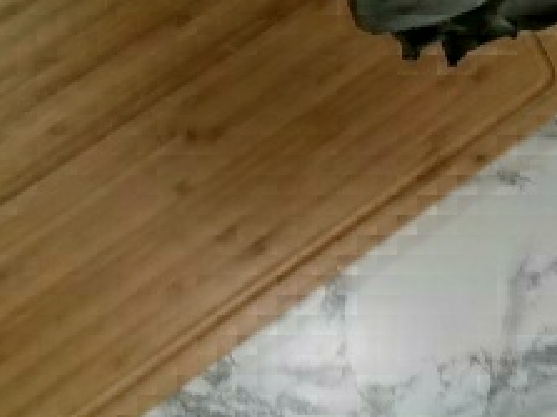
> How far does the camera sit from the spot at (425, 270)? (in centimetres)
43.5 cm
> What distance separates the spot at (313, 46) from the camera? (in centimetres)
43.9 cm
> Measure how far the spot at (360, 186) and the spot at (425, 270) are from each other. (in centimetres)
6.1 cm
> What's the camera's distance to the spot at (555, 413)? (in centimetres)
42.7 cm
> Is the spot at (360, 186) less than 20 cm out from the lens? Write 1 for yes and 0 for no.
0
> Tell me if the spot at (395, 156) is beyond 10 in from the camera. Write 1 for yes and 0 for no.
1
